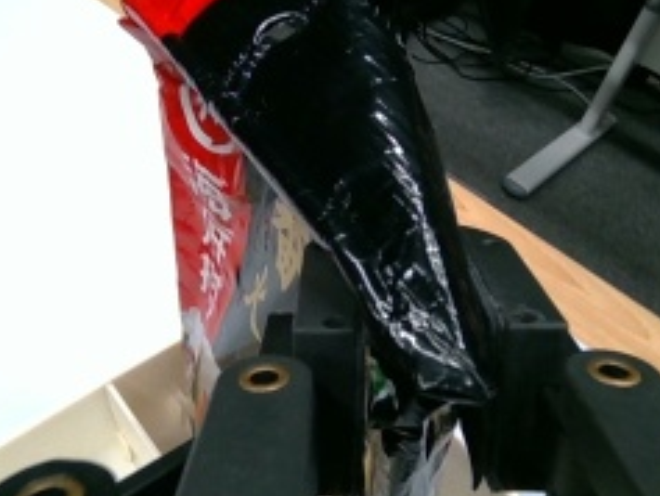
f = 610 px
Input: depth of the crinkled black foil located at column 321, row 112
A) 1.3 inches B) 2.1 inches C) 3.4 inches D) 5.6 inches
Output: C
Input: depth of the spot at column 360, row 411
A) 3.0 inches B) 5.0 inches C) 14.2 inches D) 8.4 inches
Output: A
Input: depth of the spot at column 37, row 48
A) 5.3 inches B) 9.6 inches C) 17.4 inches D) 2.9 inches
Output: C
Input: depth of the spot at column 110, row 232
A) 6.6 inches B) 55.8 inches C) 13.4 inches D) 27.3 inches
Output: C
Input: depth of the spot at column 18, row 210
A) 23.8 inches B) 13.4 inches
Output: B
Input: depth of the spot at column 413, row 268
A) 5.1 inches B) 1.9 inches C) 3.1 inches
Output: C
